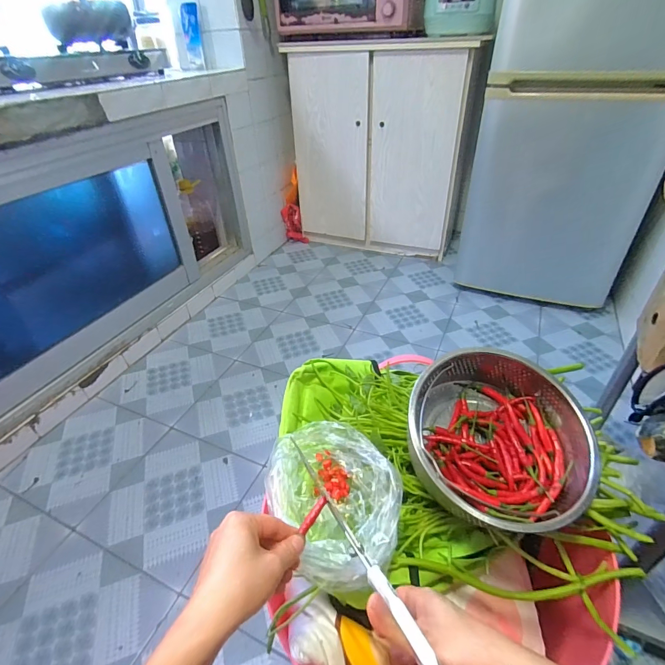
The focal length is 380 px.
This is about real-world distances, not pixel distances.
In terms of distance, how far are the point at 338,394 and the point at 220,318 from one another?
0.924m

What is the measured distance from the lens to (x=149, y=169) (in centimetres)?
114.6

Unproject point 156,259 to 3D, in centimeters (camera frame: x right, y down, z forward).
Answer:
(-56.9, -23.7, 124.1)

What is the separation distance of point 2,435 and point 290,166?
1389 mm

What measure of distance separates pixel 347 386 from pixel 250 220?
120.7 cm

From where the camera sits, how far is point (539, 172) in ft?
4.007

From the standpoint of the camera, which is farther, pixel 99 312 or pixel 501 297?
pixel 501 297

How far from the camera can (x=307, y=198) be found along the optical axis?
1.756 m

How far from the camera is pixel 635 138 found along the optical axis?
1079 millimetres

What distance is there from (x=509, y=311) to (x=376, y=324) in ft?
1.566

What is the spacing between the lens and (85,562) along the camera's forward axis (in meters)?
0.758

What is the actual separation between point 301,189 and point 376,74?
21.65 inches

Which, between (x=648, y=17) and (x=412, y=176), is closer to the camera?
(x=648, y=17)

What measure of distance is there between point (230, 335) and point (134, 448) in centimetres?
47.2

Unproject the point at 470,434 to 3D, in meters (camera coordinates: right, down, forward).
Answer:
(0.173, 0.128, 0.483)

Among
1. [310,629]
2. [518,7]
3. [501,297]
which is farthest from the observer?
[501,297]

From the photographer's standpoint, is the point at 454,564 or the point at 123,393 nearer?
the point at 454,564

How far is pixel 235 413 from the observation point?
1.050m

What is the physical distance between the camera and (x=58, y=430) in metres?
1.013

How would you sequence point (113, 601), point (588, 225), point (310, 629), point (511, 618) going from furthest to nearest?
point (588, 225) → point (113, 601) → point (511, 618) → point (310, 629)

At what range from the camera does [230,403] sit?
107.7cm

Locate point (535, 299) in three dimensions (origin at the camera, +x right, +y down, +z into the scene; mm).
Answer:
(746, -122, 1411)

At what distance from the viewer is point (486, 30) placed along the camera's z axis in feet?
4.025
